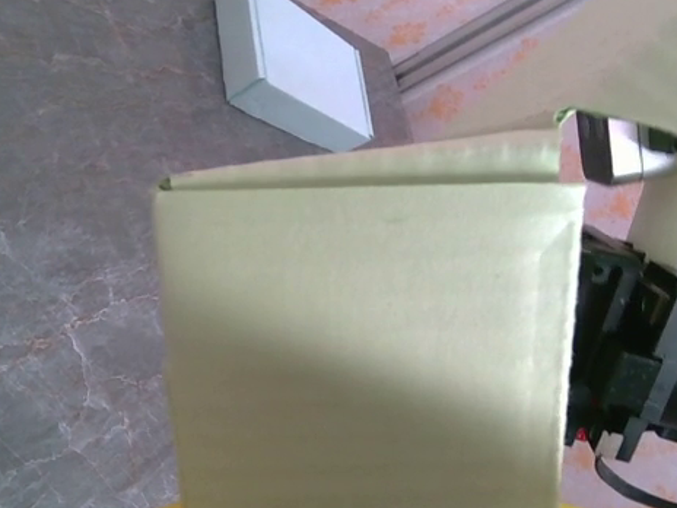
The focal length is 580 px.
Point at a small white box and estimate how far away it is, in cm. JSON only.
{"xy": [295, 63], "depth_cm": 48.3}
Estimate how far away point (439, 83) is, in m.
0.781
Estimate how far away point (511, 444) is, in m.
0.062
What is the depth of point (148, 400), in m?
0.336
